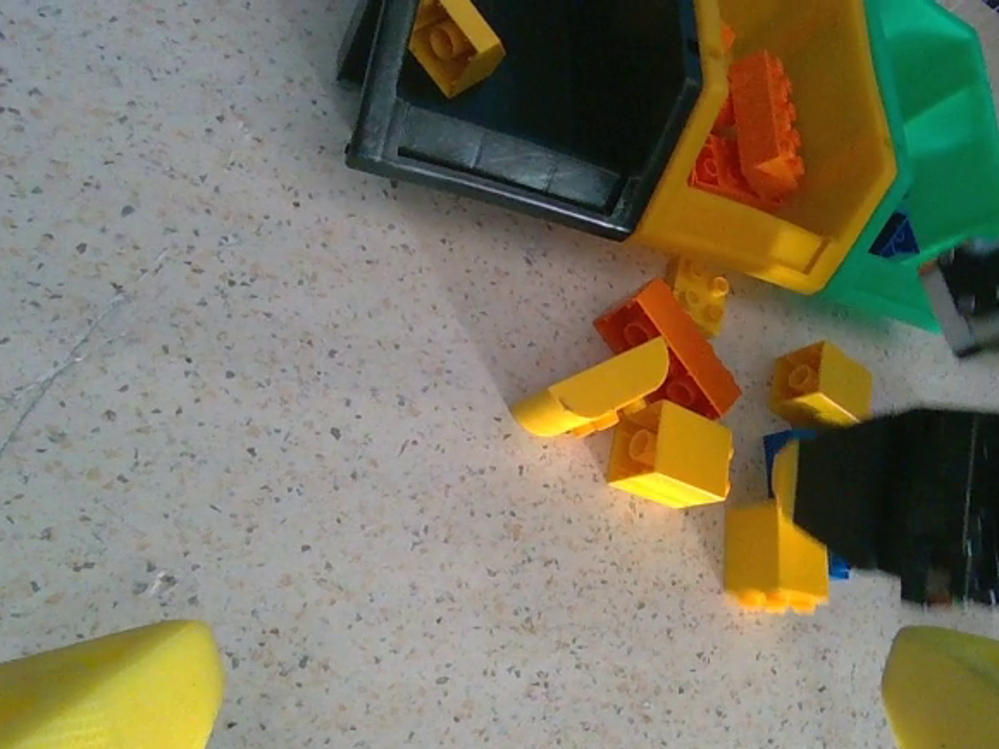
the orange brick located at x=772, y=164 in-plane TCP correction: 0.104 metres to the right / 0.034 metres up
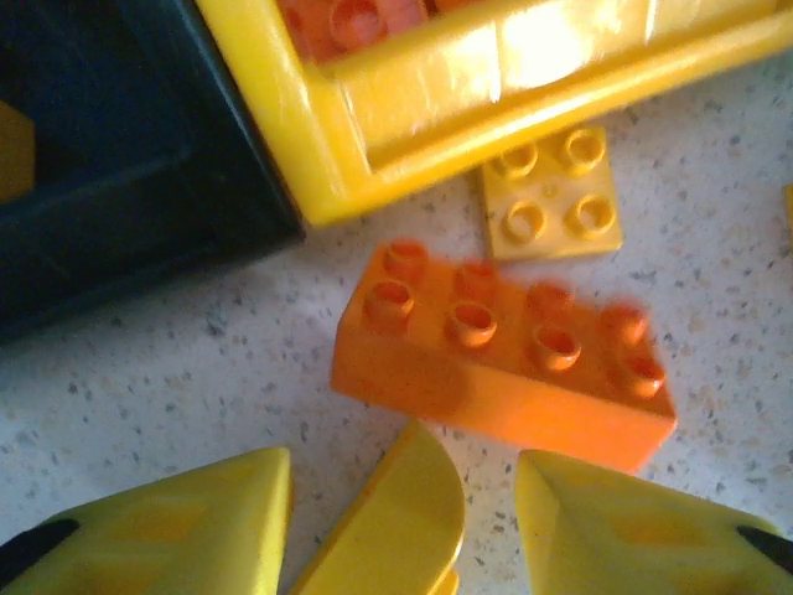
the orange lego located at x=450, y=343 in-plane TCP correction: 0.009 metres to the right / 0.023 metres up
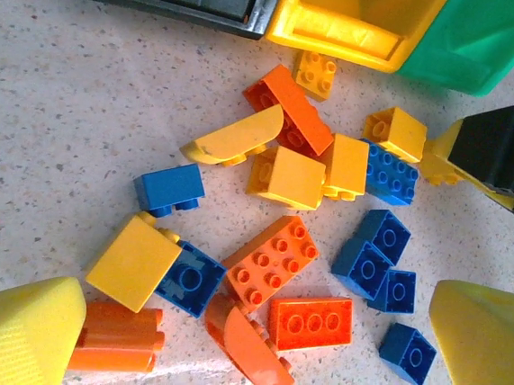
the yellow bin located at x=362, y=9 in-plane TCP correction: 0.091 metres to the right / 0.059 metres up
